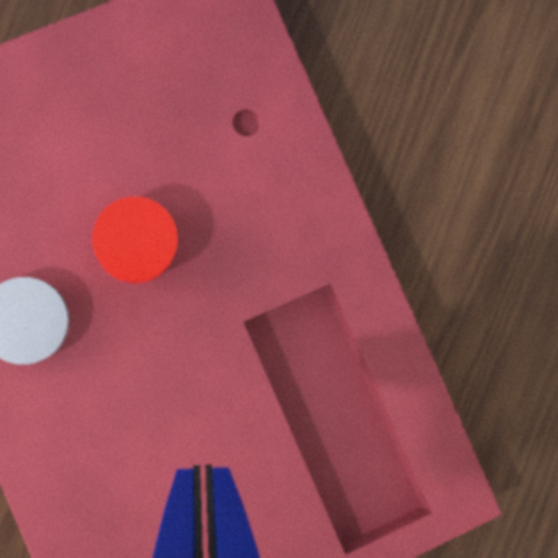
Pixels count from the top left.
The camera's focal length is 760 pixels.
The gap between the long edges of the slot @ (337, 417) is 1.1 in.
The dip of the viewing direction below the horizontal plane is 79 deg.
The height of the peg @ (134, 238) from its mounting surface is 0.5 in.
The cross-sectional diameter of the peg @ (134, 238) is 0.9 in.
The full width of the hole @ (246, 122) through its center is 0.3 in.
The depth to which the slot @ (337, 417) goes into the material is 0.3 in.
